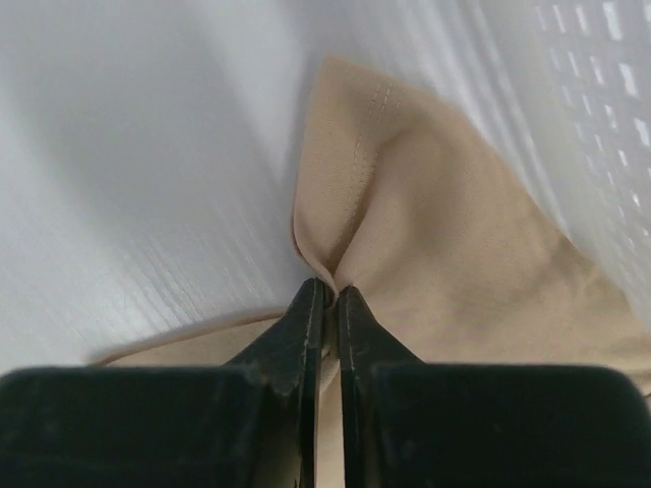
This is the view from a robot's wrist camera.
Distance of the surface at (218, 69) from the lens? About 127 millimeters.
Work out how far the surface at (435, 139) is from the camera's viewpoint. About 136 millimeters.
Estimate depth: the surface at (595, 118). About 141 millimeters.
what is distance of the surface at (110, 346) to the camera About 153 millimeters.
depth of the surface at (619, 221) About 153 millimeters.
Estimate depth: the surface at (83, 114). About 128 millimeters.
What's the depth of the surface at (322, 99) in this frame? About 131 millimeters.
